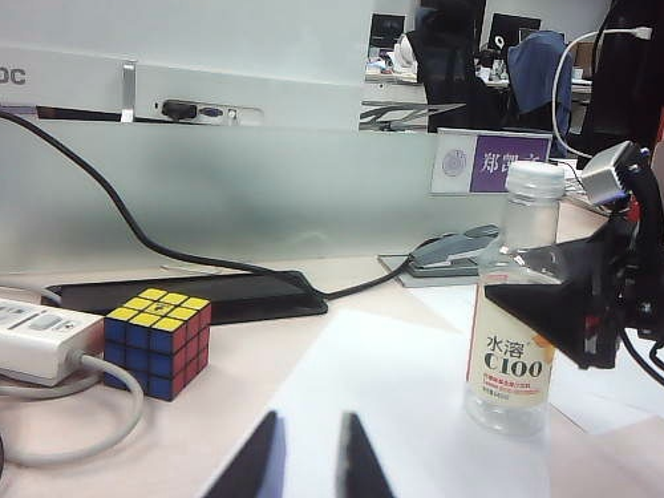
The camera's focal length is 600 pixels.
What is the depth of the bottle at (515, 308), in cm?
45.1
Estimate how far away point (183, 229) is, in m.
0.688
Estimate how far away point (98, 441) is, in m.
0.402
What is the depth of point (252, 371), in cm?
50.1
